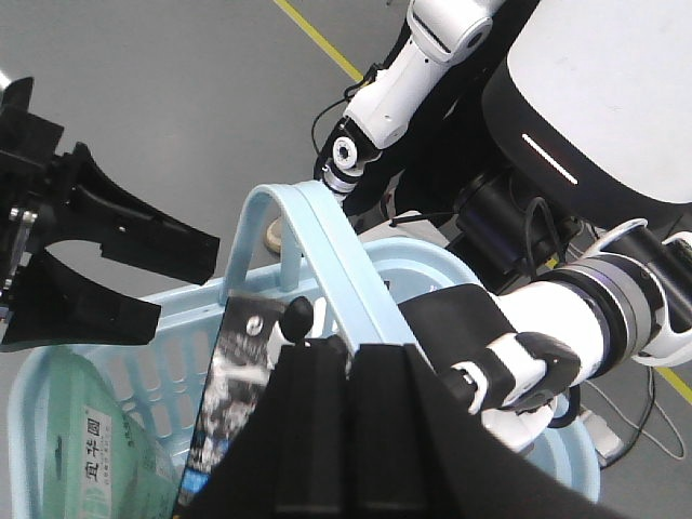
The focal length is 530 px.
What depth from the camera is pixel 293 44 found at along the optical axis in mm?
2063

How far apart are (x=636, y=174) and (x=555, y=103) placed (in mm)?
107

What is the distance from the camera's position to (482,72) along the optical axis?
897mm

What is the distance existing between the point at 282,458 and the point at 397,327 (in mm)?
152

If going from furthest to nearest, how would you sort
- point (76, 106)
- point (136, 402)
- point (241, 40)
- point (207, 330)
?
1. point (241, 40)
2. point (76, 106)
3. point (136, 402)
4. point (207, 330)

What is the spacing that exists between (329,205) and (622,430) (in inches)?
59.67

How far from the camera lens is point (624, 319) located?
0.926 feet

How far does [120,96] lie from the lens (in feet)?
5.05

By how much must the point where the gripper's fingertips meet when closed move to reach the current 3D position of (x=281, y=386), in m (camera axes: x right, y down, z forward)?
(-0.011, -0.004, -0.026)

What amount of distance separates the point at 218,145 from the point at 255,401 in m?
1.34

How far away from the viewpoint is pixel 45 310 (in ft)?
0.81

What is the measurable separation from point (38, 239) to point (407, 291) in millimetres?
245

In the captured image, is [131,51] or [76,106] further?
[131,51]

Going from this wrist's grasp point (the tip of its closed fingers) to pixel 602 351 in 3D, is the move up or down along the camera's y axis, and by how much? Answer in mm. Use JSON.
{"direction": "down", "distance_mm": 27}

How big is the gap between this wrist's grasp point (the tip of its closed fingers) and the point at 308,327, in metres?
0.18

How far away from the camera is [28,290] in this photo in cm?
24.3

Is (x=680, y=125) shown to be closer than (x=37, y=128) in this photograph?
No

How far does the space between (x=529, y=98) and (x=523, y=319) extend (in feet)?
1.26

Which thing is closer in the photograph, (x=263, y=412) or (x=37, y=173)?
(x=263, y=412)

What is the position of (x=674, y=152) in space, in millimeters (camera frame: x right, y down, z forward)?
(310, -82, 508)

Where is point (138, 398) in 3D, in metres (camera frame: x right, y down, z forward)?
(-0.145, 0.111, 0.376)

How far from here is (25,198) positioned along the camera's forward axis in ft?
0.72

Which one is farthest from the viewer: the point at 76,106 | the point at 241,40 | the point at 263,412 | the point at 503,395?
the point at 241,40

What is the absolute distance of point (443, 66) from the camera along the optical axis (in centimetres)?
73.1

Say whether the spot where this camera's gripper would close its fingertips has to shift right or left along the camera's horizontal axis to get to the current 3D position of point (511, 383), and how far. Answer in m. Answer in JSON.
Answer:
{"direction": "right", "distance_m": 0.075}

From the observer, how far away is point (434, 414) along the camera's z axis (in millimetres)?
86

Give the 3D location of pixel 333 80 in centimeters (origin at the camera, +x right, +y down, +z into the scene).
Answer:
(-4.6, -60.6, 202.6)
